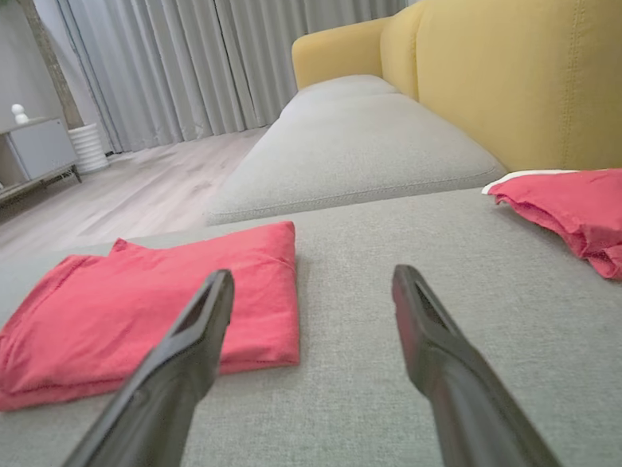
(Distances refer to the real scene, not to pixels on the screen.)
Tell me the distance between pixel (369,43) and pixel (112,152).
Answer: From pixel (369,43) to pixel (112,152) it is 267 cm.
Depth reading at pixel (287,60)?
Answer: Pixel (287,60) is at a depth of 345 cm.
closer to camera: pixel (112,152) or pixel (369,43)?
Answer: Between pixel (112,152) and pixel (369,43), the one that comes first in depth is pixel (369,43).
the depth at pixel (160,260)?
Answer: The scene depth at pixel (160,260) is 33 cm.
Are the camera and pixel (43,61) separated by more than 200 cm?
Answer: Yes
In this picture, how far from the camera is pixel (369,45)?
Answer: From the viewpoint of this photo, pixel (369,45) is 257 cm away.
